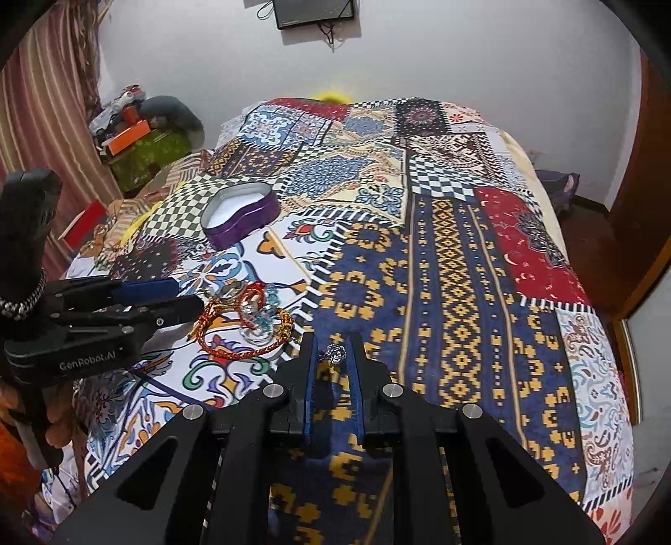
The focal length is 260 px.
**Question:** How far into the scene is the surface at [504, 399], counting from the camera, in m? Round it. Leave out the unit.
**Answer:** 0.11

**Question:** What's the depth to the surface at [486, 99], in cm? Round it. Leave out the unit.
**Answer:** 95

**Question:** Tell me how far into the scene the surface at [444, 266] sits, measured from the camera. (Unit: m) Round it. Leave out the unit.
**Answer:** 0.20

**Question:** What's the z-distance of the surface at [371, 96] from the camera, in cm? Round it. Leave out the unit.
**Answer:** 114

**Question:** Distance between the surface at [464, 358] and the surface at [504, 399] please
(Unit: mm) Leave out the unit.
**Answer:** 37

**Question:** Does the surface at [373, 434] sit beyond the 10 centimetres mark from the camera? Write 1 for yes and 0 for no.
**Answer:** 0

